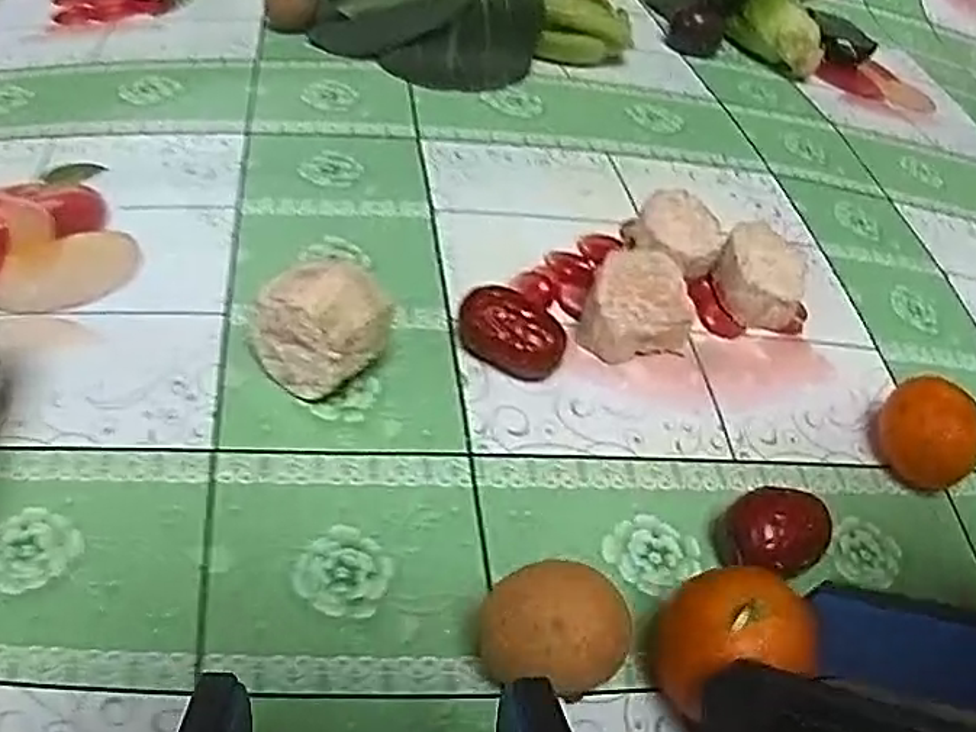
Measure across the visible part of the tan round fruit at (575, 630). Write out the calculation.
Real size ≈ 3.1 cm
Endpoints: (477, 610), (638, 643)
Size in pixels = √((638 − 477)² + (643 − 610)²) = 164 px
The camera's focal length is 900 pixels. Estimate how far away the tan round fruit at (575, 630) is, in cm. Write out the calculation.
Depth = focal length × real size ÷ size in pixels = 900 × 3.1 ÷ 164 = 17.0 cm
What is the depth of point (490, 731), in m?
0.163
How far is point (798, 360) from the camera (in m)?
0.237
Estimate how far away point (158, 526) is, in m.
0.187
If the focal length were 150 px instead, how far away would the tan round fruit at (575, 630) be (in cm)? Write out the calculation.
Depth = focal length × real size ÷ size in pixels = 150 × 3.1 ÷ 164 = 2.8 cm
